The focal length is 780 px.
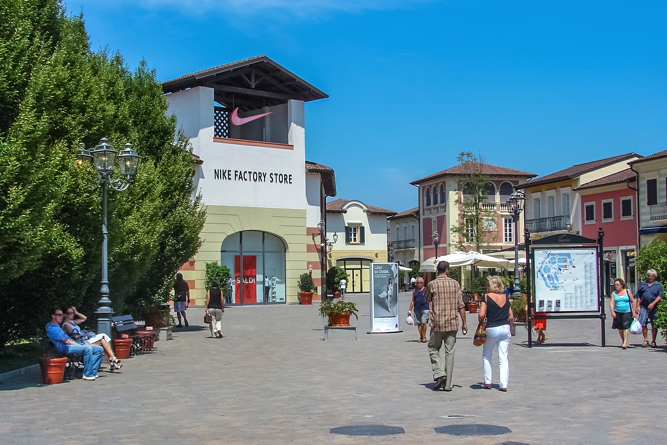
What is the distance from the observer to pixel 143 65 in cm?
2250

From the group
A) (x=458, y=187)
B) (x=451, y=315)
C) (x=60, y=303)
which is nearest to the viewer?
(x=451, y=315)

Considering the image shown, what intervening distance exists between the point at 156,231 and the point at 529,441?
13.4 meters

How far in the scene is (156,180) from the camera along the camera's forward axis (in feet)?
66.2

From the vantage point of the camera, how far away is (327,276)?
182 ft

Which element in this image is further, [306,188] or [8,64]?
[306,188]

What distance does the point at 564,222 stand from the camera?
179 ft

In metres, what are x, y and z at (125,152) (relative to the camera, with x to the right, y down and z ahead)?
(-4.14, -1.38, 15.47)

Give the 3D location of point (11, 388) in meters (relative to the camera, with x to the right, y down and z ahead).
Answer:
(-4.73, 2.43, 11.41)

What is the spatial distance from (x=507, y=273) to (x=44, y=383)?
154 ft

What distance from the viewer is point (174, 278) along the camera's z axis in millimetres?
23000

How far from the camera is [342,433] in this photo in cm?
761

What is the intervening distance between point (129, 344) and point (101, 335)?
2531mm

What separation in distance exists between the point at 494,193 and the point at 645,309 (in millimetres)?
53732

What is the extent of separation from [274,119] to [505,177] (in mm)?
32839

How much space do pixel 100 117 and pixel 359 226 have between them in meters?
58.3

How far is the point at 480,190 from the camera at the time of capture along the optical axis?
54688 millimetres

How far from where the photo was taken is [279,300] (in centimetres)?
4212

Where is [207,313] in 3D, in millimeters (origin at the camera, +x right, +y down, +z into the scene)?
(-3495, 2513, 21547)

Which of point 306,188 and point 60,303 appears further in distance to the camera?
point 306,188

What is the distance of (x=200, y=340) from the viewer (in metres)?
20.5

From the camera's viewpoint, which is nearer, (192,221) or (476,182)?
(192,221)

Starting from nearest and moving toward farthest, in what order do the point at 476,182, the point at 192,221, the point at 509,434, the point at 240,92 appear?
the point at 509,434
the point at 192,221
the point at 240,92
the point at 476,182
